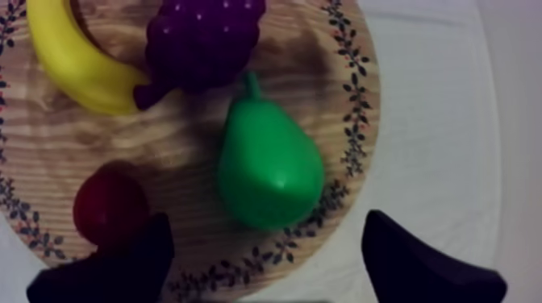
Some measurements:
is the pear @ 272,175 thinner than 20 centimetres across
Answer: Yes
Who's farther from the camera here, the round wooden board @ 313,62 or the pear @ 272,175?
Answer: round wooden board
